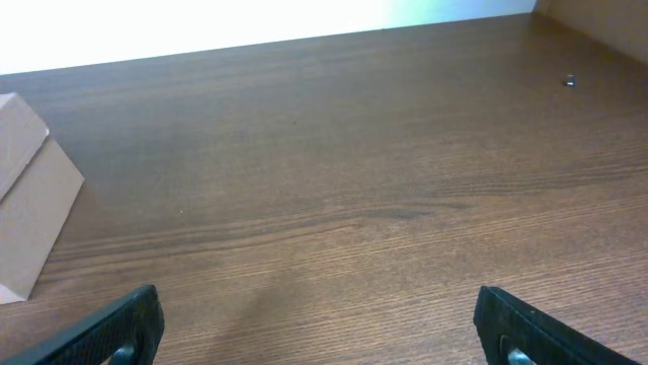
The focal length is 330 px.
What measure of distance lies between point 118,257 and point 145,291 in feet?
0.735

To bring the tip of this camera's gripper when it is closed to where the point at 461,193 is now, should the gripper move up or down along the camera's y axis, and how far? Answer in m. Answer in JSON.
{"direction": "up", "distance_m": 0.024}

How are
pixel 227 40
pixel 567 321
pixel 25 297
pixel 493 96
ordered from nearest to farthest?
pixel 567 321, pixel 25 297, pixel 493 96, pixel 227 40

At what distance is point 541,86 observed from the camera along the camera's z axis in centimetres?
43.8

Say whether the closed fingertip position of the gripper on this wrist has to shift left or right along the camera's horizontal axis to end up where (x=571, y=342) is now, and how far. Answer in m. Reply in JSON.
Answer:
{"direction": "right", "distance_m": 0.048}

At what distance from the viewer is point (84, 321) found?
0.229 feet

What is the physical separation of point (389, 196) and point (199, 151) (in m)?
0.213

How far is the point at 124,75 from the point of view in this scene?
1.663ft

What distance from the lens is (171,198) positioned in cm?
31.7

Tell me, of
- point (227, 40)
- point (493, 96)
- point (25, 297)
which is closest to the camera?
point (25, 297)

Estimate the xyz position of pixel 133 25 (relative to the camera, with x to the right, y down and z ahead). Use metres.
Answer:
(-0.297, -0.245, 0.514)

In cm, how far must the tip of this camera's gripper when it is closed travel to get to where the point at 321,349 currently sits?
14.2

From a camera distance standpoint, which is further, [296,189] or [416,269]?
[296,189]

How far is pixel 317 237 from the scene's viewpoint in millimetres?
278

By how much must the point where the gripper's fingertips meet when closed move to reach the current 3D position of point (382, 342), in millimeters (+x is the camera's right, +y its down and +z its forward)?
(41, 71, 122)

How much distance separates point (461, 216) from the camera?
288 mm

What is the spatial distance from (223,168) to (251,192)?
0.050 metres

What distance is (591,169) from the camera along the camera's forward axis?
1.057ft

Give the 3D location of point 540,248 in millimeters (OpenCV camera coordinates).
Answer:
(176, 54, 262)

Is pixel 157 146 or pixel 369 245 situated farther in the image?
pixel 157 146

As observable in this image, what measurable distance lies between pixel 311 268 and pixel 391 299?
0.064m

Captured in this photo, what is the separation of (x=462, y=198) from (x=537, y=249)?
0.235ft

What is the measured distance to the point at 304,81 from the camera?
0.469m

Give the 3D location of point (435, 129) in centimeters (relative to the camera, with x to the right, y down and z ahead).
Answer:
(13.3, -6.0, 37.9)

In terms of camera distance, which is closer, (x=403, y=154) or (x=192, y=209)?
(x=192, y=209)

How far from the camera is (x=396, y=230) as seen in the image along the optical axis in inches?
11.04

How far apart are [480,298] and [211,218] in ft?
0.820
